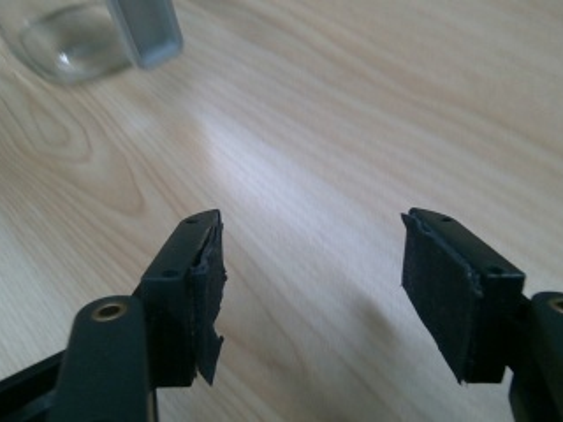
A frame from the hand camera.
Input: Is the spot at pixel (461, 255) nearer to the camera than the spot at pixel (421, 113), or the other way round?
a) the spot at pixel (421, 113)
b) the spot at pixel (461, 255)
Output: b
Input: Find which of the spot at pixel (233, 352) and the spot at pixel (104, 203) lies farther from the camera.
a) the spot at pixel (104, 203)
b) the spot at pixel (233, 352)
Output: a
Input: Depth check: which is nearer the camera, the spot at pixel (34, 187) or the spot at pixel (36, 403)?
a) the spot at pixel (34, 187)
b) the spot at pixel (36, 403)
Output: b
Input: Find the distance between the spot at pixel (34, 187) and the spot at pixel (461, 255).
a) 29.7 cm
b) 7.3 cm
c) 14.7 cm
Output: c
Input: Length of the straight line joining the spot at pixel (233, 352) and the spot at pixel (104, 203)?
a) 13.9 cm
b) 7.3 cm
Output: b
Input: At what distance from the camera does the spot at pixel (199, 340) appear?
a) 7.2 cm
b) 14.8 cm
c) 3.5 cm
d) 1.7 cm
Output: a
